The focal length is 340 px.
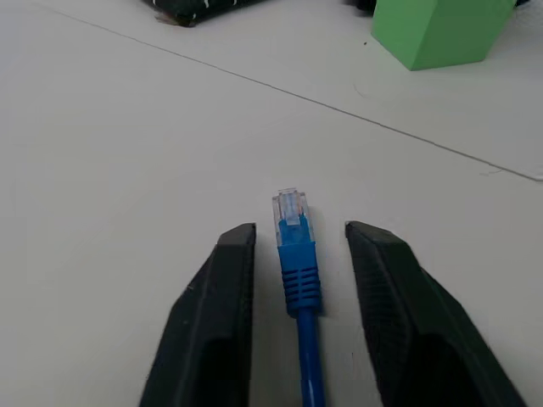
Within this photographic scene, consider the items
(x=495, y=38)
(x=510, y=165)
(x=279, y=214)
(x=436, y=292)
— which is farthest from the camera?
(x=495, y=38)

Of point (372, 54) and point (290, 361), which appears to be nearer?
point (290, 361)

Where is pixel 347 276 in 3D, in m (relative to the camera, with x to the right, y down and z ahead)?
(0.025, 0.023, 0.104)

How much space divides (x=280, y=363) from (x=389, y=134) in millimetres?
113

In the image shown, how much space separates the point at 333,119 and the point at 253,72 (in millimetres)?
60

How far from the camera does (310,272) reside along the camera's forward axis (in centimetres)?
9.5

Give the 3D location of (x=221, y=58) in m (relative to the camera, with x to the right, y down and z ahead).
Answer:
(-0.027, -0.087, 0.201)

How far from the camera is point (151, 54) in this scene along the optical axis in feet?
0.667

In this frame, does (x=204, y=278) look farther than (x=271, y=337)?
No

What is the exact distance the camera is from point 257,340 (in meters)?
0.092

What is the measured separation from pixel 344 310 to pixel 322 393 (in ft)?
0.080

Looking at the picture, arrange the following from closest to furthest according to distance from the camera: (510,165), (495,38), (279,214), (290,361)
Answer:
(290,361) < (279,214) < (510,165) < (495,38)

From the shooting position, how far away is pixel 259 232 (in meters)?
0.115

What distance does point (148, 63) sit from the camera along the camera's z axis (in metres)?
0.197

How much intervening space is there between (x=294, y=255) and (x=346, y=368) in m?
0.033

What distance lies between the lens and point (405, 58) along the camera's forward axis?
0.192m

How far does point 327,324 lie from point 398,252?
0.113 ft

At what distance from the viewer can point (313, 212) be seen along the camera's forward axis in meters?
0.121

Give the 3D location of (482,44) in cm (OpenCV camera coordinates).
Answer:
(12.2, -9.0, 18.8)

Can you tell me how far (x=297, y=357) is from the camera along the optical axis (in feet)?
0.293

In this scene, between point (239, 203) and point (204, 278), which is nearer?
point (204, 278)

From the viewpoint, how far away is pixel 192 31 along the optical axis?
22.6 cm

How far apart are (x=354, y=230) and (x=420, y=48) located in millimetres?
140
